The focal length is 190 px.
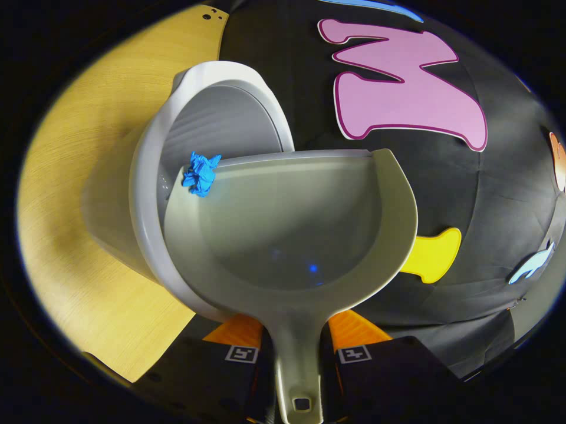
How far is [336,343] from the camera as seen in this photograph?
0.070m

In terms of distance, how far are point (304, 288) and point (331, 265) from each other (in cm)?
3.1

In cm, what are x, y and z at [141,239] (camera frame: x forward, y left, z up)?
(6.6, 6.4, -1.4)

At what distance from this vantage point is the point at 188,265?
12.5cm

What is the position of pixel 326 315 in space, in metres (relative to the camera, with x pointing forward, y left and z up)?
(0.099, -0.026, -0.074)

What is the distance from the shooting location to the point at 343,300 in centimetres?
11.1

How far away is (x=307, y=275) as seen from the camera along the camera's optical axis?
0.144 metres

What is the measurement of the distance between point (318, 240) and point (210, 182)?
0.388 feet

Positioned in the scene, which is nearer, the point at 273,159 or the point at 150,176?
the point at 150,176

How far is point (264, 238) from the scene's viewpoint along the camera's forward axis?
0.521 feet

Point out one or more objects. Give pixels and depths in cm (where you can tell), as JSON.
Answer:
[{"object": "dustpan", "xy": [296, 229], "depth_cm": 15.8}, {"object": "garbage bin", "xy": [155, 194]}]

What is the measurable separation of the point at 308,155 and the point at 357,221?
8.2cm

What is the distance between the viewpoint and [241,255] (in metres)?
0.156

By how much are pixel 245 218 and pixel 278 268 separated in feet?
0.188

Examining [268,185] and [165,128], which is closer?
[165,128]

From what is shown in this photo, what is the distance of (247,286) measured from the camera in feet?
0.466

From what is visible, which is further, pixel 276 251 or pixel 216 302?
pixel 276 251

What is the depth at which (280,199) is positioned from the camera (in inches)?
6.51
